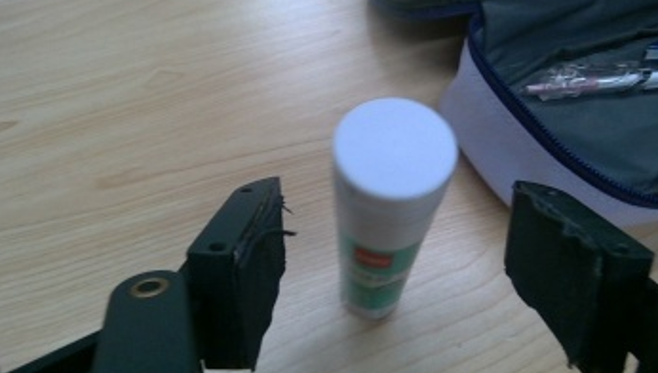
<question>which is deeper the upright glue stick or pixel x=82, y=44
(Use none if it's out of view.)</question>
<answer>Pixel x=82, y=44.</answer>
<question>Which lies at the greater depth: pixel x=267, y=193 or pixel x=177, y=94?</question>
<answer>Pixel x=177, y=94.</answer>
